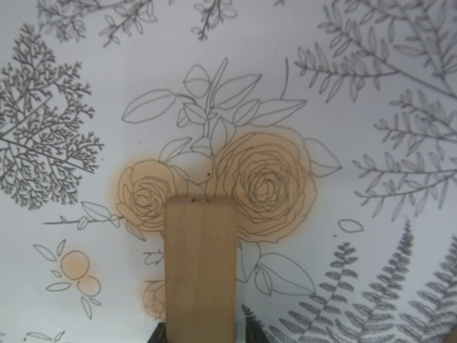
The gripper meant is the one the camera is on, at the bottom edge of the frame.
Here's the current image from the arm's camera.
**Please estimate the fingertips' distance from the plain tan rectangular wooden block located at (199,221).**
Around 4.9 centimetres.

